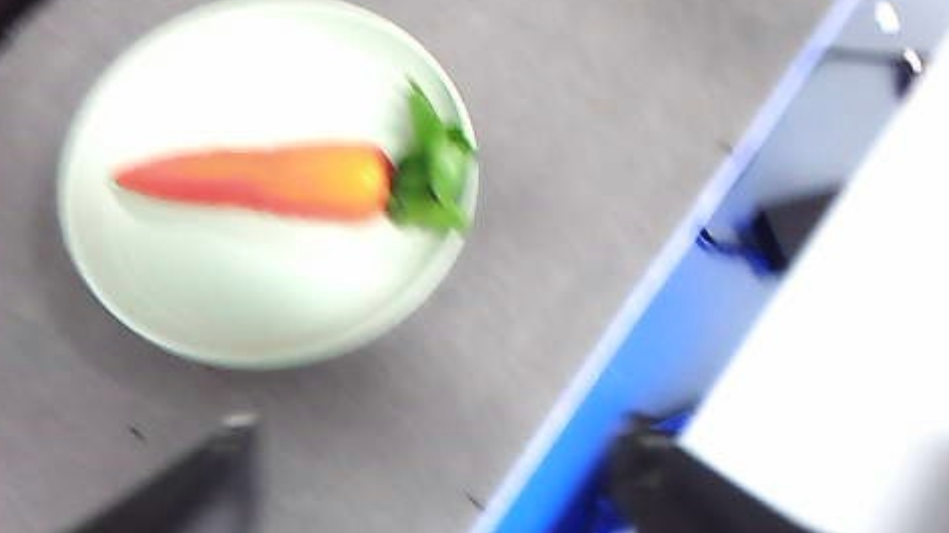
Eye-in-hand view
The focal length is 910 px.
Input: Is it true that the plate seen at column 230, row 288 is anywhere but the left half of the image? Format: JSON
Output: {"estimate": "no"}
Input: If the carrot seen at column 310, row 180 were pushed sideways toward the image's middle, would it go left or right? Format: JSON
Output: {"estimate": "right"}
